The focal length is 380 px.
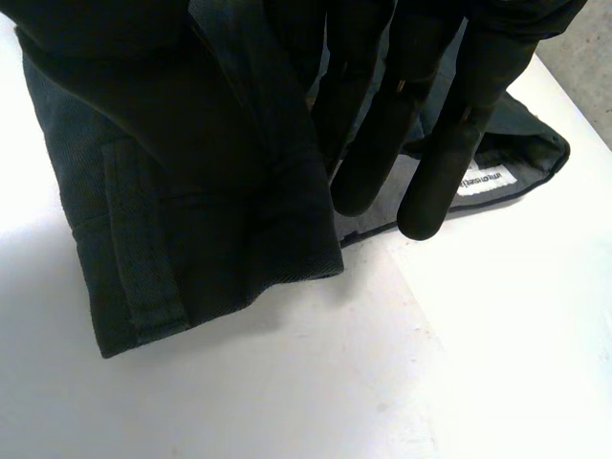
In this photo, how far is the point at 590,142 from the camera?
0.511 metres

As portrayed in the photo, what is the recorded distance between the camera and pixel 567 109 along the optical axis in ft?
1.763

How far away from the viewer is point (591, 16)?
0.524 meters
